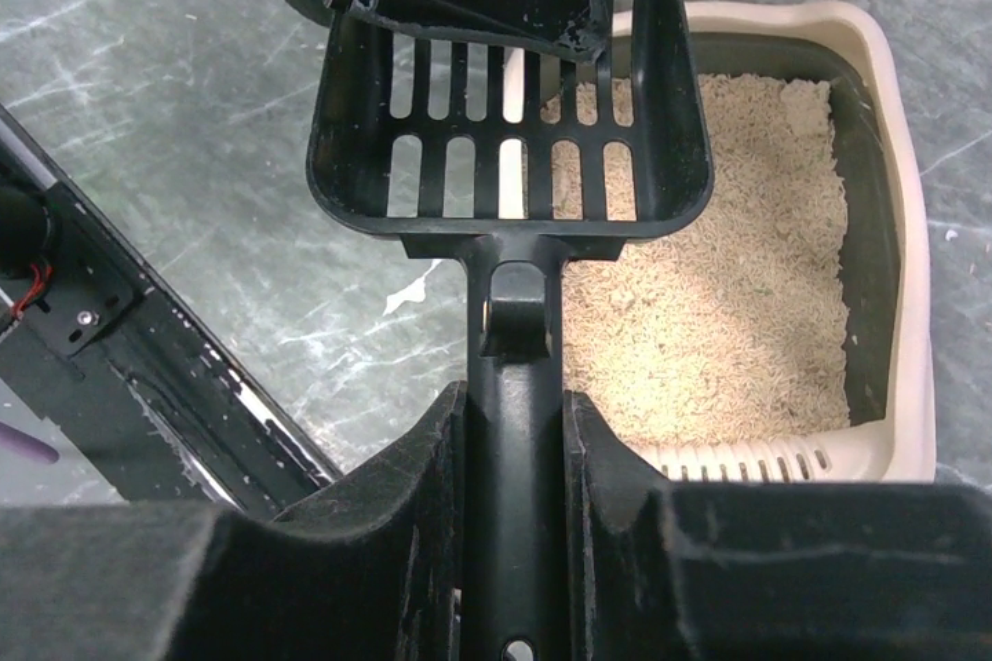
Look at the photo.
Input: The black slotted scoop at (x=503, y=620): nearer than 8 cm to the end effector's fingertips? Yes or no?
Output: Yes
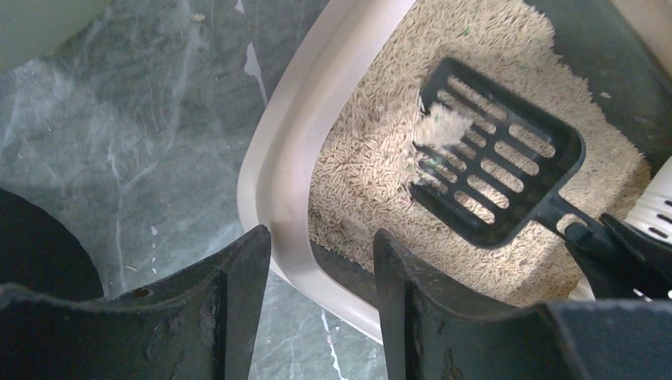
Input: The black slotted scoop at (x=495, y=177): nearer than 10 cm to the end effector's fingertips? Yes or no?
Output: No
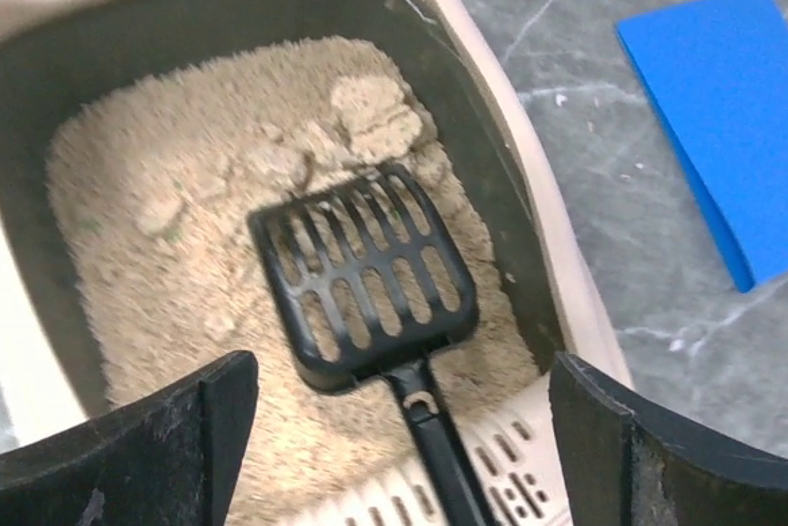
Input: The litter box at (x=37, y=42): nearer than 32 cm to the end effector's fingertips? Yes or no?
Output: Yes
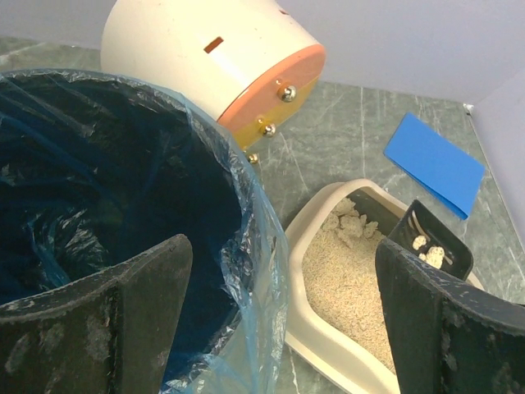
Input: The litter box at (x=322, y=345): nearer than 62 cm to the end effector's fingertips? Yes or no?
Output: Yes
